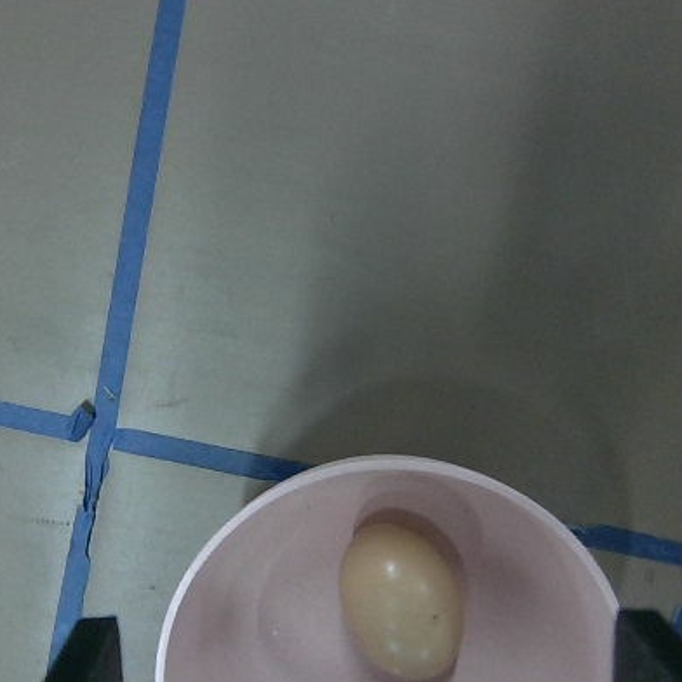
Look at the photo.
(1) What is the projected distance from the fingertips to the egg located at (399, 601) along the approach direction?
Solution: approximately 11.9 cm
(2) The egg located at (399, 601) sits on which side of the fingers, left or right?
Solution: right
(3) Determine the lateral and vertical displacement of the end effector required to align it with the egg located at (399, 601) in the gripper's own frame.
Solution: right 2.3 cm and down 4.5 cm
